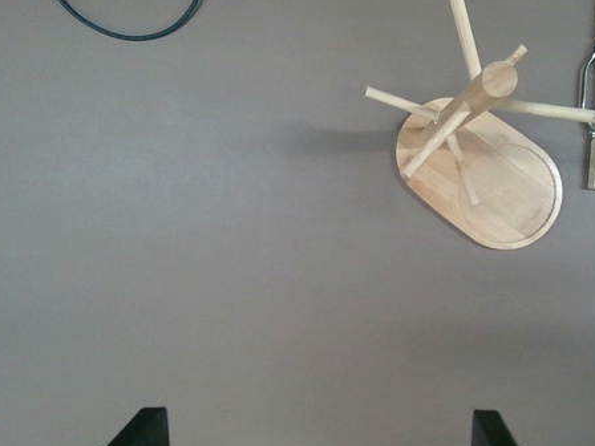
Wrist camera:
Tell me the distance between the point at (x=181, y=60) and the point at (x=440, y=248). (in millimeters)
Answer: 389
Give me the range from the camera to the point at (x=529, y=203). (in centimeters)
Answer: 60.4
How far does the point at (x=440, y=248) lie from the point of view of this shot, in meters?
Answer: 0.623
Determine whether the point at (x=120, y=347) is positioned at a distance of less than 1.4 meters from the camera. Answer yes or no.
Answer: yes
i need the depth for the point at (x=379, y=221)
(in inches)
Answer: 24.8
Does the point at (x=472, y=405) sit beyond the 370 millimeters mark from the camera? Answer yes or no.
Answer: yes
